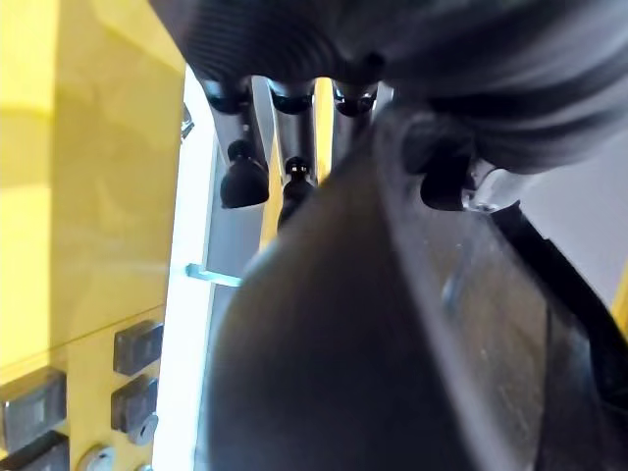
The camera depth at pixel (268, 296) is 64 mm.
Pixel (382, 291) appears at a camera distance of 54 mm.
From the look of it, pixel (445, 361) is 76 mm from the camera.
The camera is separated from pixel (299, 255) by 65 mm.
Comparing pixel (284, 266) and pixel (514, 207), the more distant object is pixel (514, 207).
From the lens, pixel (457, 122) is about 60 mm away.
